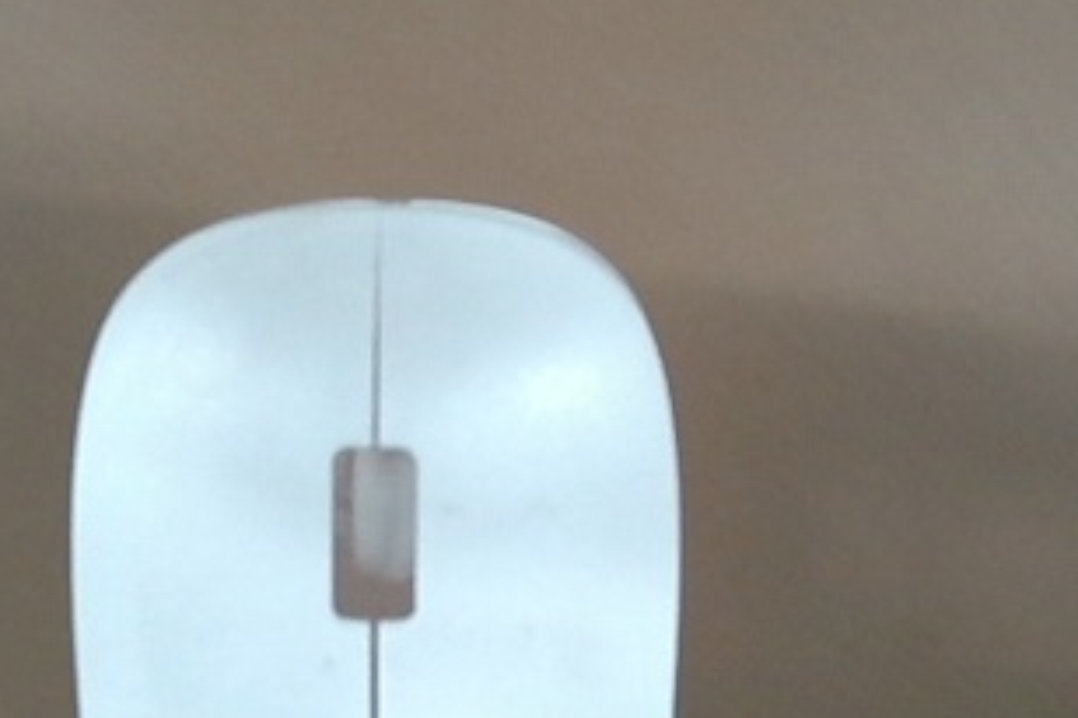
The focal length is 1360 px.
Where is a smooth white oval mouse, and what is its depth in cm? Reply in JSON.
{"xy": [379, 457], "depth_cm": 12.1}
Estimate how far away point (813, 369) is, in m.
0.24
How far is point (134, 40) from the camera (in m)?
0.23
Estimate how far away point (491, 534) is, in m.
0.12
